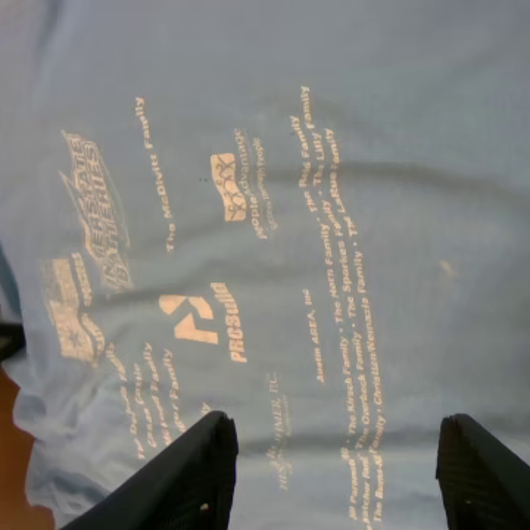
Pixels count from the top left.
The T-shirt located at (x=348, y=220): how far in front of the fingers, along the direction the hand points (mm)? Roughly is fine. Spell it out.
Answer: One hundred fifty-four millimetres.
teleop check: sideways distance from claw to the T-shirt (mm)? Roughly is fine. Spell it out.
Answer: Right five millimetres.
